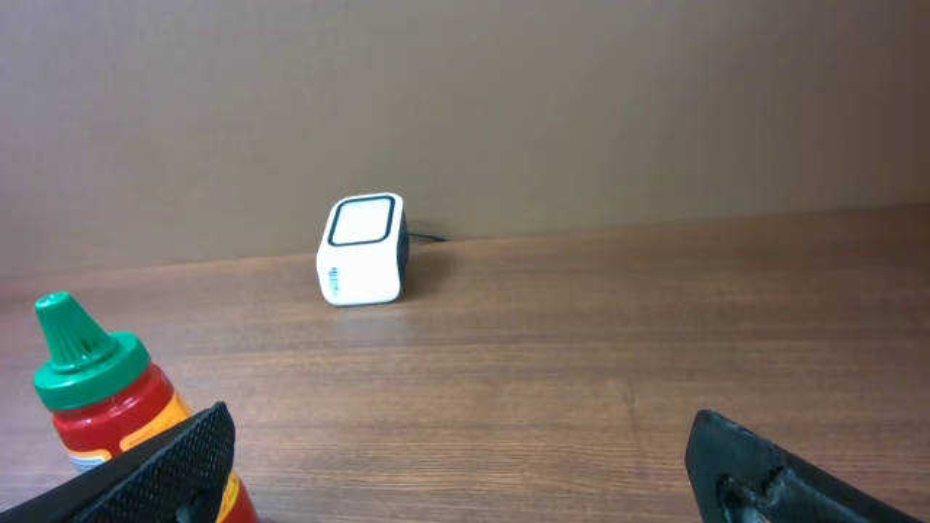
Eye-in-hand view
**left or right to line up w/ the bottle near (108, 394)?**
Hmm, left.

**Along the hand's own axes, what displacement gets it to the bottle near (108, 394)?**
Move 14.4 cm to the left, 5.8 cm down and 7.7 cm forward.

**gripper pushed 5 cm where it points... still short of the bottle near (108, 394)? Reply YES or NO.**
YES

